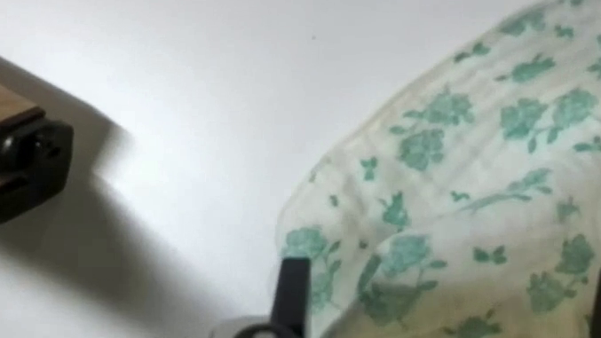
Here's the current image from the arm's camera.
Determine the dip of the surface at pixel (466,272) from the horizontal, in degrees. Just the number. 23
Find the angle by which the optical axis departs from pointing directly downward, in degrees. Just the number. 10
